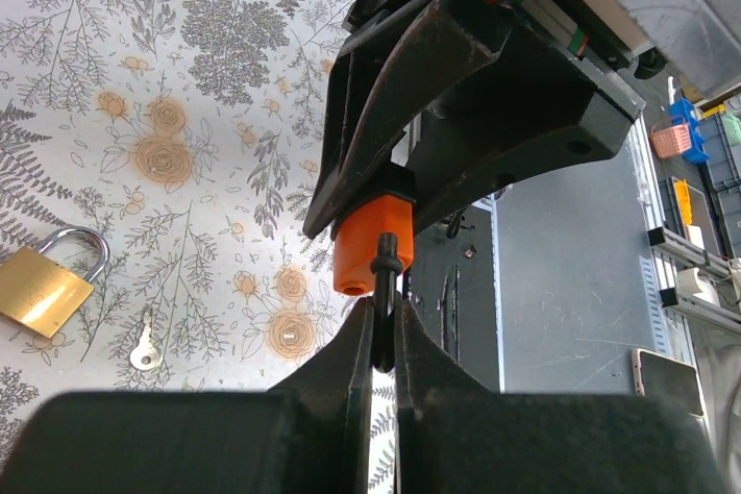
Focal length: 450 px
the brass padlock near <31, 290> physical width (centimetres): 5
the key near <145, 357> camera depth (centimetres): 30
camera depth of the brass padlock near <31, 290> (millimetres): 267
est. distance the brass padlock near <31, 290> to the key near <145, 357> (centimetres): 8
